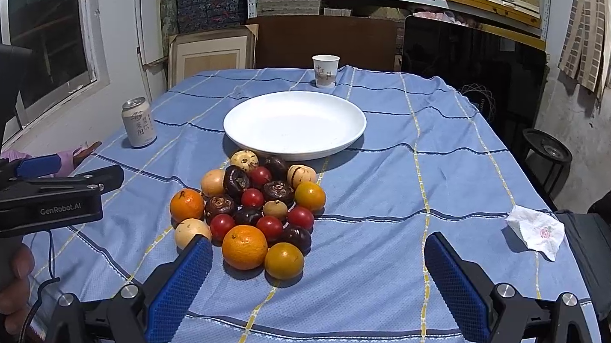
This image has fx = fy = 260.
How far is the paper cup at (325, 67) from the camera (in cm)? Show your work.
True size ≈ 8.9 cm
Edges: (325, 54), (325, 87)
Size in the image = 87 - 54 = 33 px
Distance = focal length × true size / size in the image = 260 × 8.9 / 33 = 70.1 cm
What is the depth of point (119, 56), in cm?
112.4
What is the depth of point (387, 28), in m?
1.326
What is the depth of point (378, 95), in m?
0.664
